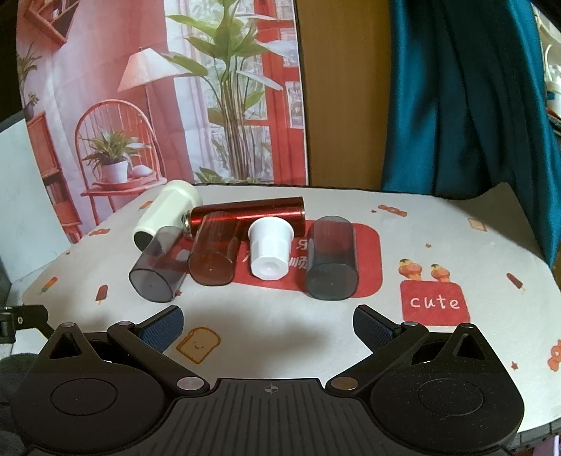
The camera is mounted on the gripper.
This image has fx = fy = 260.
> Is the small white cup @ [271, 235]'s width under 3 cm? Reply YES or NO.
NO
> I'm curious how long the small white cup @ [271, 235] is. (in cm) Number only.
8.6
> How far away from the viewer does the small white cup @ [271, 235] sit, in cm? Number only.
34.0
